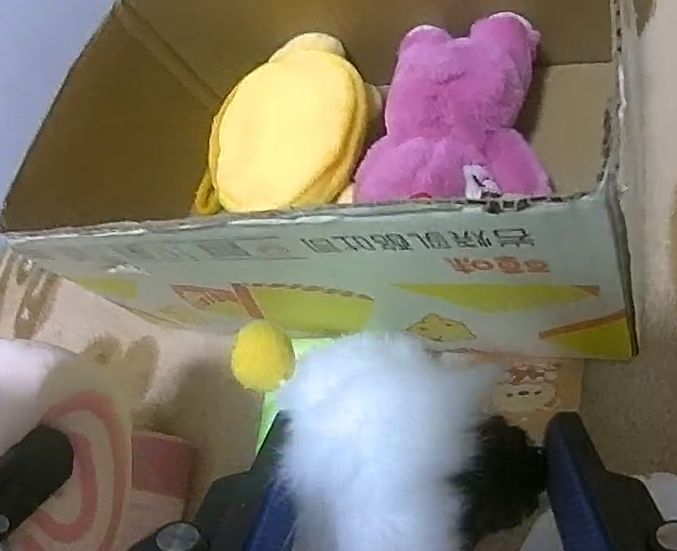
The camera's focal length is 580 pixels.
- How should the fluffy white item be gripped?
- Close the jaws gently around its middle so the soft fur isn't pulled.
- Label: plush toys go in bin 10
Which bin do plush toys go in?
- Bin 10
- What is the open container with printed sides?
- A cardboard box
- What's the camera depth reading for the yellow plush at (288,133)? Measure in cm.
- About 24.9 centimetres
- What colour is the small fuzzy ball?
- Yellow
